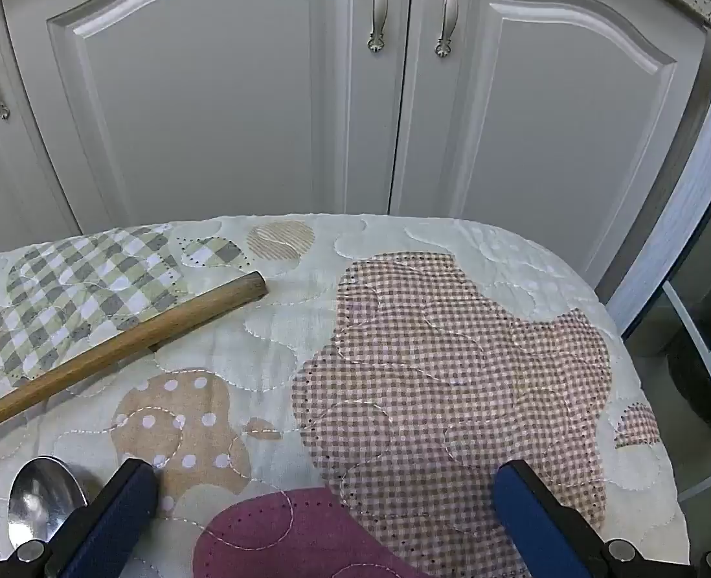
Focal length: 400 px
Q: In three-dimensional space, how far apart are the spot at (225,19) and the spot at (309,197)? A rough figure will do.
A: 10in
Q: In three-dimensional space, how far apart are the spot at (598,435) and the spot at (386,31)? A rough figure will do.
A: 16in
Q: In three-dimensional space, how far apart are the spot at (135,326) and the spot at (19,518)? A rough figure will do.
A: 3in
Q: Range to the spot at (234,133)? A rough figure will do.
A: 17in
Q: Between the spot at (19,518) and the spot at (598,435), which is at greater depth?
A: The spot at (598,435)
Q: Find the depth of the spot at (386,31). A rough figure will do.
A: 14in
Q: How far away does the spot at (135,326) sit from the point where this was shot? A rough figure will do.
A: 5in
